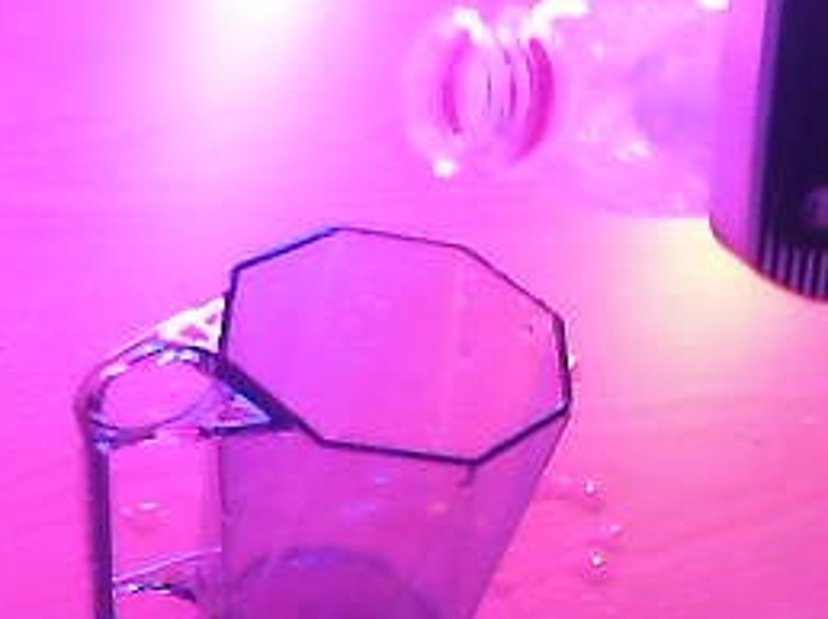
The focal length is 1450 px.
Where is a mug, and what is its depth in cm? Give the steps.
Position in the image: (373, 386)
Endpoints: (108, 361), (501, 550)
Span in pixels = √((501 − 108)² + (550 − 361)²) = 436 px
Physical span ≈ 9.5 cm
Depth = focal length × physical span ÷ span in pixels = 1450 × 9.5 ÷ 436 = 31.6 cm
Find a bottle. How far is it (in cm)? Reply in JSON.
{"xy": [582, 91], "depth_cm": 31.7}
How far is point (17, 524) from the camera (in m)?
0.386
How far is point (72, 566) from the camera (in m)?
0.380
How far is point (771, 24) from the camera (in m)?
0.268
